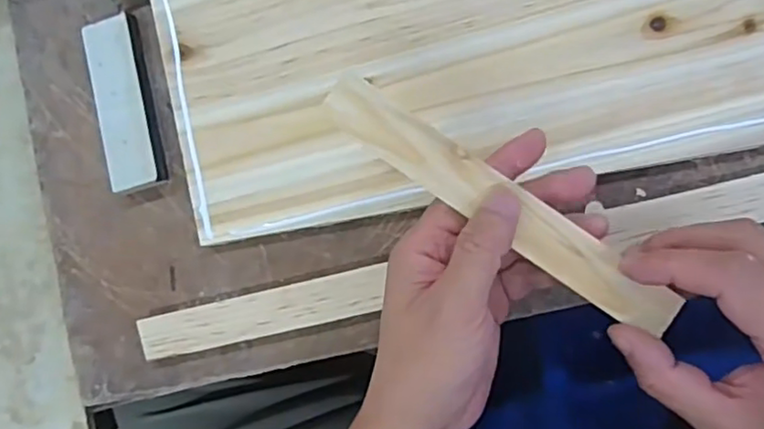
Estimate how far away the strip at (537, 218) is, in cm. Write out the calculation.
Edges: (330, 90), (669, 323)
Real size ≈ 20.2 cm
Size in the image = √((669 − 330)² + (323 − 90)²) = 411 px
Focal length ≈ 630 px
Distance = focal length × real size / size in the image = 630 × 20.2 / 411 = 31.0 cm
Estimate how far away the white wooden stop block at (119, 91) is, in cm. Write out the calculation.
Edges: (106, 18), (141, 188)
Real size ≈ 11.2 cm
Size in the image = √((141 − 106)² + (188 − 18)²) = 174 px
Distance = focal length × real size / size in the image = 630 × 11.2 / 174 = 40.6 cm
